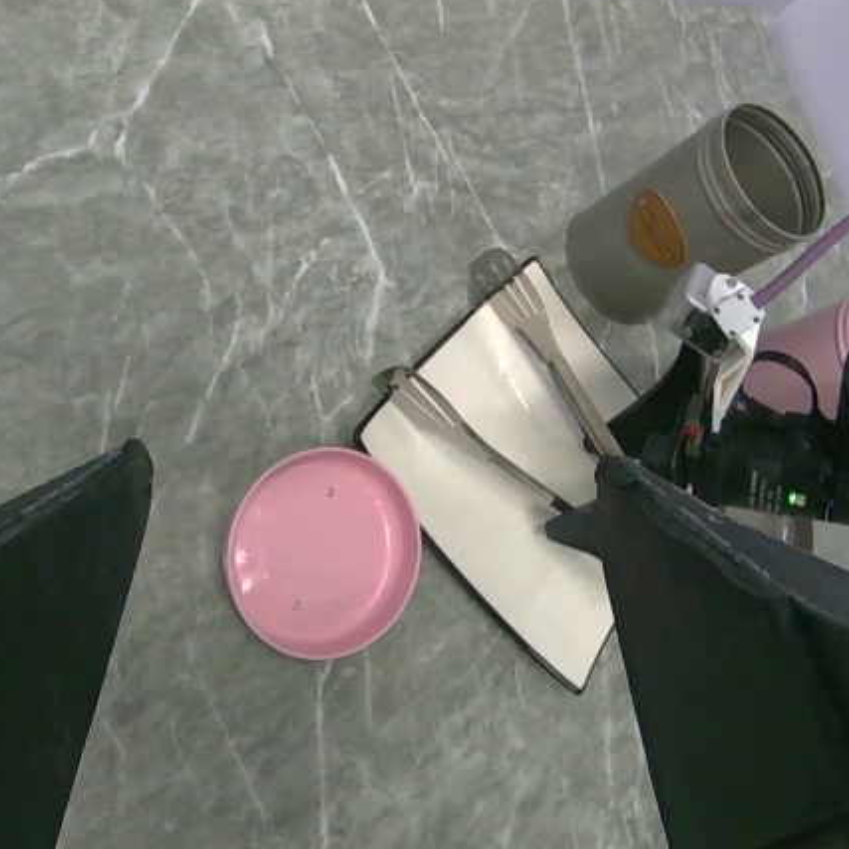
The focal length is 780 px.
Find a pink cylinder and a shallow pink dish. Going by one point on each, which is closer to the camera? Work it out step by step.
Pink cylinder: at (822, 337), depth ≈ 53.7 cm
Shallow pink dish: at (327, 531), depth ≈ 44.1 cm
Compare the depths: 44.1 < 53.7
Answer: shallow pink dish
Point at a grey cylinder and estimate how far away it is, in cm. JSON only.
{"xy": [732, 197], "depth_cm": 49.5}
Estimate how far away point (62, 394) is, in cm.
40.6
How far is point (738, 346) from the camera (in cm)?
40.2
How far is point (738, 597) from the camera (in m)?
0.09
